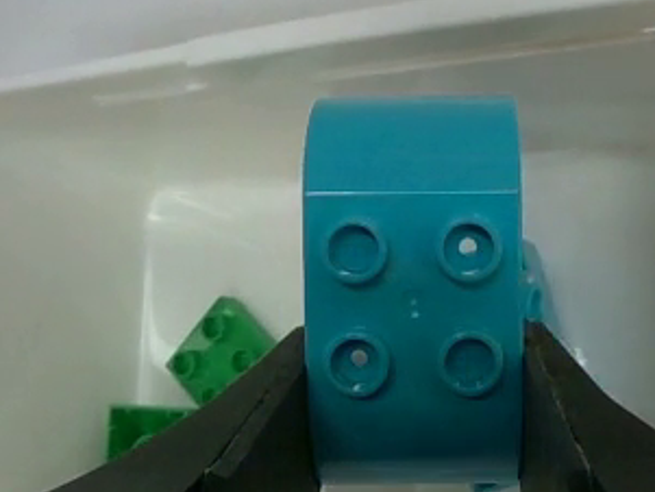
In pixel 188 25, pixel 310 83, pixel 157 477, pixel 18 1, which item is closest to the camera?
pixel 157 477

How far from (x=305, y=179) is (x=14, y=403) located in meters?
0.18

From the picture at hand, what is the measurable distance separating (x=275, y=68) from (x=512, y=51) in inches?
2.21

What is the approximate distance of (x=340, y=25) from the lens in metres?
0.19

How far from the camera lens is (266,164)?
283 mm

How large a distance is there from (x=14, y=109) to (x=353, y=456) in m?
0.17

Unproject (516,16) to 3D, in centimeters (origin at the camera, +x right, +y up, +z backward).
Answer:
(3.9, 4.8, -17.5)

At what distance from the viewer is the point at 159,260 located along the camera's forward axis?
315 mm

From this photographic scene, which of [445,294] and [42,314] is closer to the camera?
[445,294]

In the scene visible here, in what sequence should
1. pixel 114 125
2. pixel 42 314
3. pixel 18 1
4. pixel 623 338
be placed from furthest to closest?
pixel 18 1
pixel 42 314
pixel 114 125
pixel 623 338

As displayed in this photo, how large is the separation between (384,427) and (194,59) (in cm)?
11.6

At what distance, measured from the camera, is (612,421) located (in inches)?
3.74

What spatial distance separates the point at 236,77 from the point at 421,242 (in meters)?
0.10

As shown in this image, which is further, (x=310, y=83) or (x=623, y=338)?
(x=623, y=338)

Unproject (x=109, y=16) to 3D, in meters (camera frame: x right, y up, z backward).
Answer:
(-0.082, 0.088, -0.344)

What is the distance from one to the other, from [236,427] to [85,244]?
207 millimetres

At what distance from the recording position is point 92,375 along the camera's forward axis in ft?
0.97

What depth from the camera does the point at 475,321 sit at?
0.398 feet

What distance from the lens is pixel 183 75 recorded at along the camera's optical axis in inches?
8.48

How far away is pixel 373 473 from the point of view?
12.7 centimetres

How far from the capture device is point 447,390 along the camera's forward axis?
12.2cm

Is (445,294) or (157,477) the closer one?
(157,477)

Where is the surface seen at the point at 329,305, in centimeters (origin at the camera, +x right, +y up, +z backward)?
(0.1, -0.8, -12.4)
